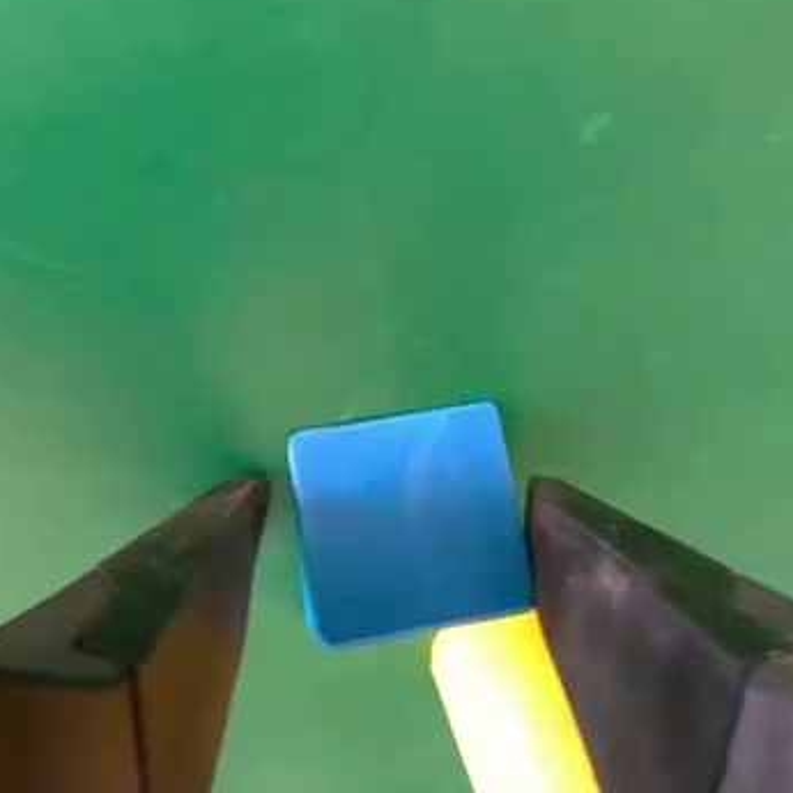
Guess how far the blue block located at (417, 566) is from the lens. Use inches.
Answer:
It's about 3.6 in away.
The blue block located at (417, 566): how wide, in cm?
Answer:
I'd estimate 2.7 cm.
